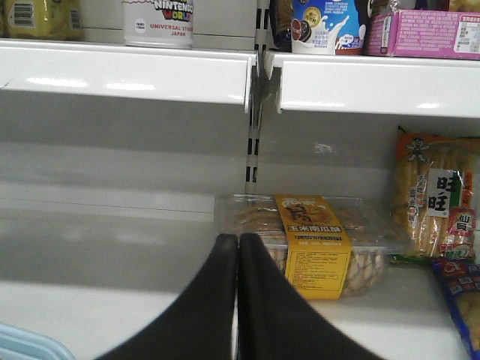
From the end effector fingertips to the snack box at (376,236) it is 0.38 m.
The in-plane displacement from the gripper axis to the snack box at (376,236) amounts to 0.17 m to the right and 0.17 m down.
